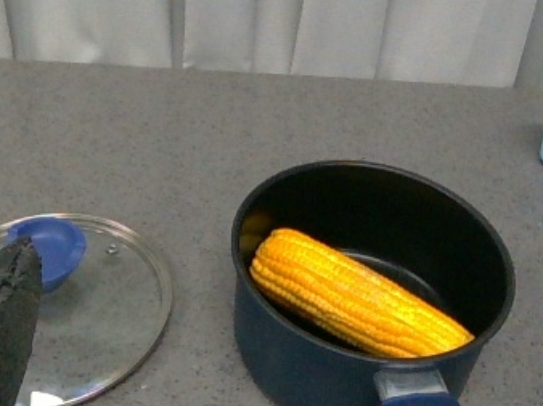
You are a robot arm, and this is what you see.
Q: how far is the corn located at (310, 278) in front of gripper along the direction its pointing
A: 21.8 cm.
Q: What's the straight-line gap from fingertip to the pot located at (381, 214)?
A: 37.4 cm.
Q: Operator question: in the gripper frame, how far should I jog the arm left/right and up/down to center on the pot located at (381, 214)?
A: 9.0 cm to the right and 20.9 cm down.
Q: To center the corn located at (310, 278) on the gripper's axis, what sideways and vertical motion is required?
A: 3.1 cm to the right and 20.0 cm down.
